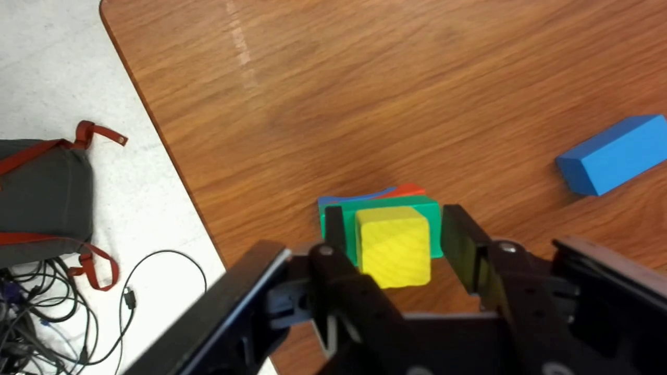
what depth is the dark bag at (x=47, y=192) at 34.7 inches
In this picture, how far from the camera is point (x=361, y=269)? 6.3 inches
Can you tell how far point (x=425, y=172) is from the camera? 10.9 inches
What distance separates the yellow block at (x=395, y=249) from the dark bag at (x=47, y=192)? 39.3 inches
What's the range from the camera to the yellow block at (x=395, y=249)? 6.1 inches
